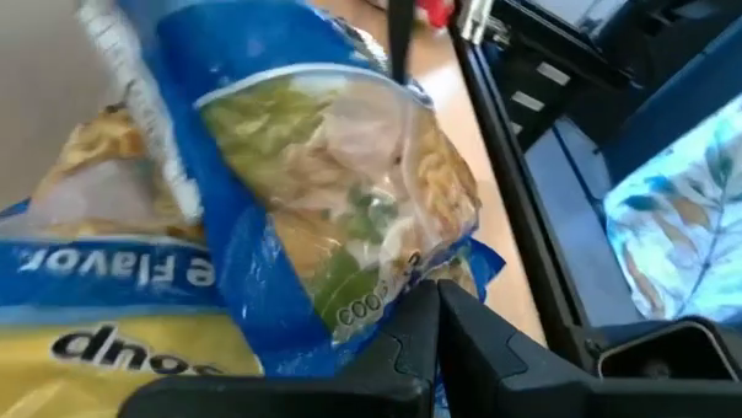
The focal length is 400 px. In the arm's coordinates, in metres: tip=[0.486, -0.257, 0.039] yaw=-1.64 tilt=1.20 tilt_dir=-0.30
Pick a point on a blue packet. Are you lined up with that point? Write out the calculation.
Blue packet: at (333, 185)
Going straight down, the gripper lands at: (372, 352)
Gap right in the picture ≈ -0.035 m
Gap up in the picture ≈ 0.015 m
Picture right, in the arm's axes = (cos(yaw), sin(yaw)) = (cos(-1.64), sin(-1.64)) = (-0.069, -0.998)
Picture up, in the arm's axes = (-sin(yaw), cos(yaw)) = (0.998, -0.069)
Move = gap right * picture right + gap up * picture up = -0.035 * (-0.069, -0.998) + 0.015 * (0.998, -0.069) = (0.017, 0.034) m
Target = tip + move = (0.486, -0.257) + (0.017, 0.034) = (0.503, -0.223) m
Distance to move = sqrt(0.017^2 + 0.034^2) = 0.038 m
Lined up (within 0.02 m)? 0.038 >= 0.02, so no
